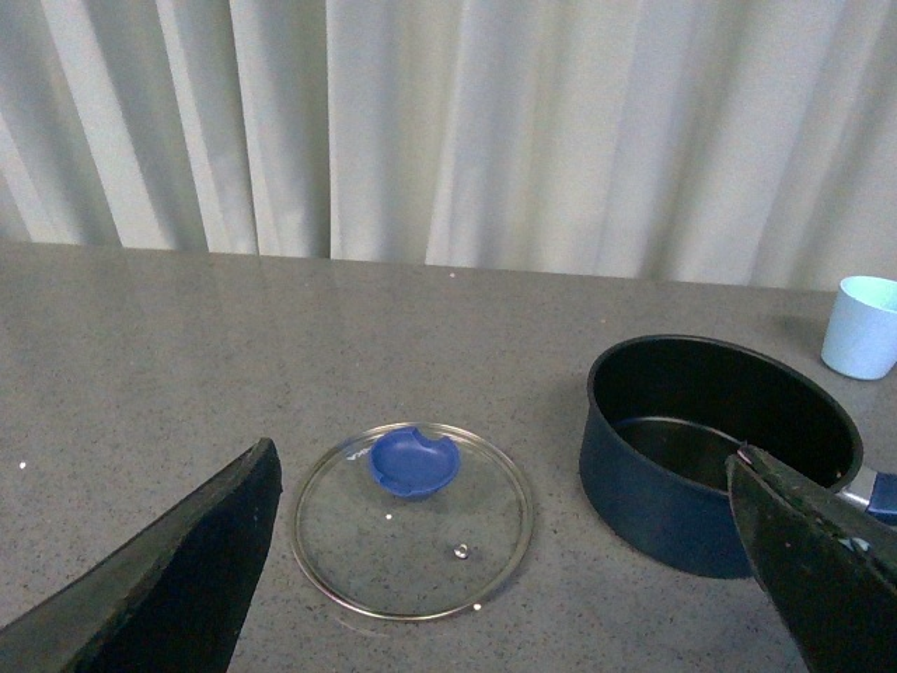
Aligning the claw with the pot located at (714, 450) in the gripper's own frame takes 21 cm right and 23 cm down.
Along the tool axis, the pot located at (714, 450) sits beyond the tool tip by 27 cm.
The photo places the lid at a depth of 39 cm.
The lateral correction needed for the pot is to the right.
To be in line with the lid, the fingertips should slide 3 cm left.
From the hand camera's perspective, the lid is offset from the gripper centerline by 23 cm down.
